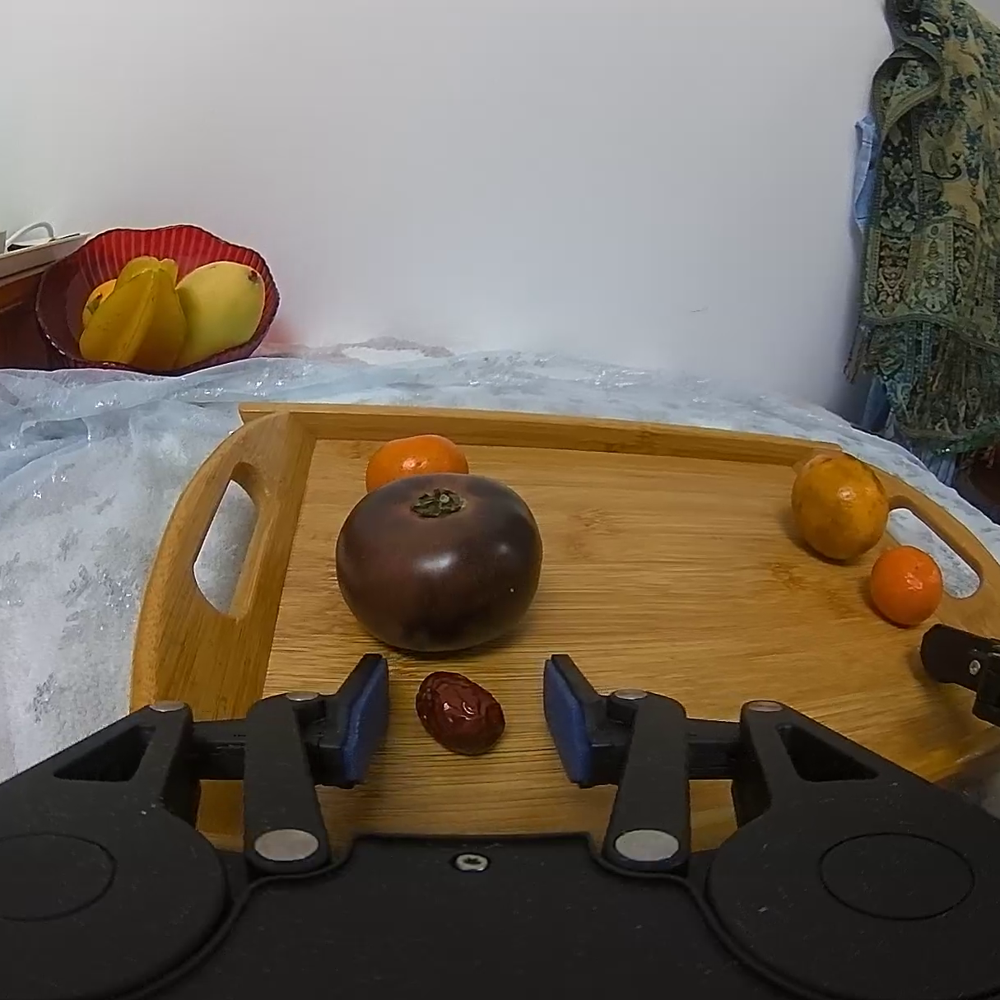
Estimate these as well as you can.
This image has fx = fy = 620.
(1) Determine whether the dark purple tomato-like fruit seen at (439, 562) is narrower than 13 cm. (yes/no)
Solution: Yes
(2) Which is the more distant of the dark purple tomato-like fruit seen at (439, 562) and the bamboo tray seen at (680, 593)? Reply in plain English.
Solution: Given the dark purple tomato-like fruit seen at (439, 562) and the bamboo tray seen at (680, 593), the farther one from the lens is the bamboo tray.
